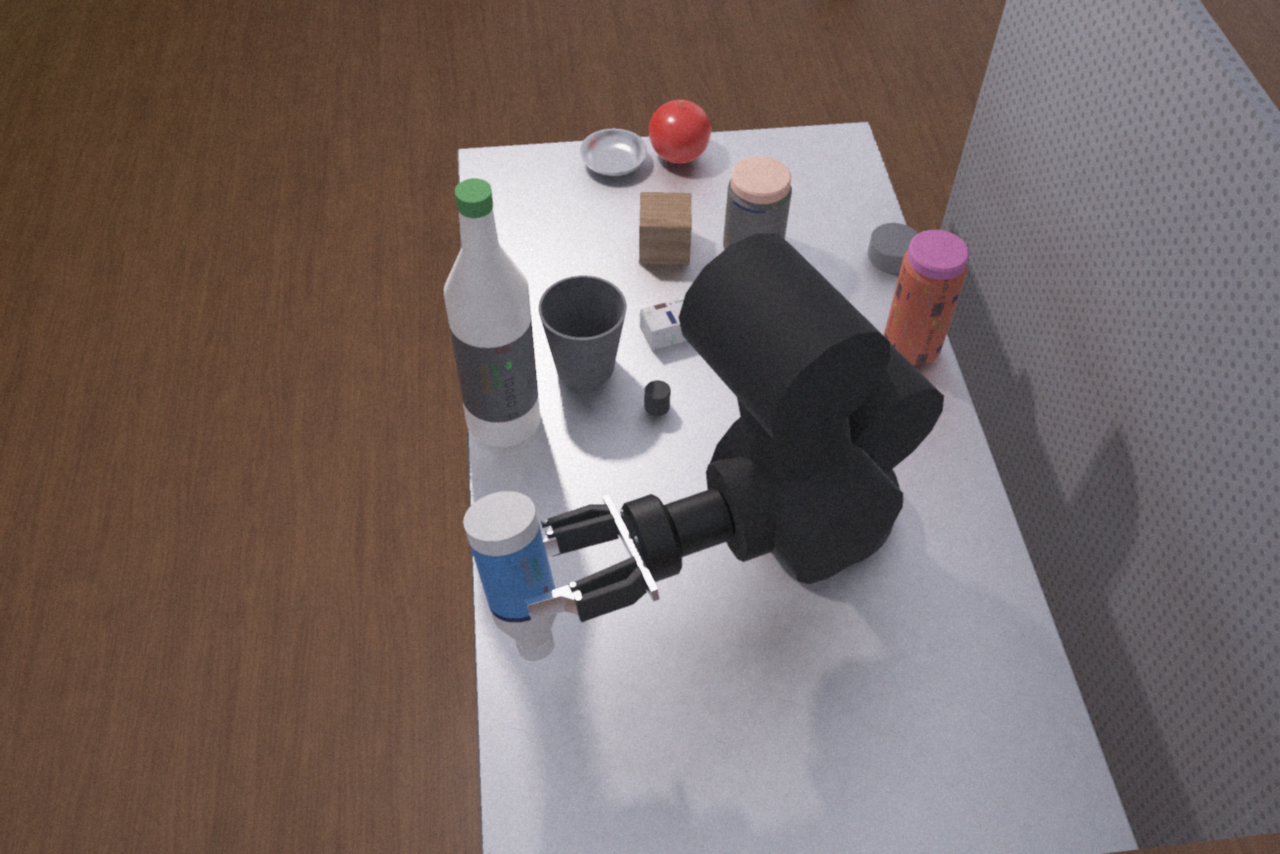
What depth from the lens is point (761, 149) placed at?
145.0 centimetres

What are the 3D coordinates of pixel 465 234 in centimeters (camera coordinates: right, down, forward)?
(-14.6, -16.1, 97.3)

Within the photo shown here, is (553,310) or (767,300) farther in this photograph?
(553,310)

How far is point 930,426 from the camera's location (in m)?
0.98

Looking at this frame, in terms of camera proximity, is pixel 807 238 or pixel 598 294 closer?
pixel 598 294

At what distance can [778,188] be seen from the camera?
4.081 ft

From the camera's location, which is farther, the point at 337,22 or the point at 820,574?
the point at 337,22

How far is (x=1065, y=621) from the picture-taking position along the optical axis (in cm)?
136.6

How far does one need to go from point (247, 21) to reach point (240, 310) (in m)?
1.09

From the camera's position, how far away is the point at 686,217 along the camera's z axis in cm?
128.9

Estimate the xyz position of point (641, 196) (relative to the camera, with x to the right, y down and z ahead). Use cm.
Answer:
(0.2, -25.9, 130.9)

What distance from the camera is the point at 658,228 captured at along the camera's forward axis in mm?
1281

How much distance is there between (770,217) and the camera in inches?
49.68

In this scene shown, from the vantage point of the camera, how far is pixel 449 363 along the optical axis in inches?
95.93

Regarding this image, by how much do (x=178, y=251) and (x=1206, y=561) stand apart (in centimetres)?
227.3

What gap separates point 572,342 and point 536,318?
0.484 ft

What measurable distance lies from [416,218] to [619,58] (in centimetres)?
77.9
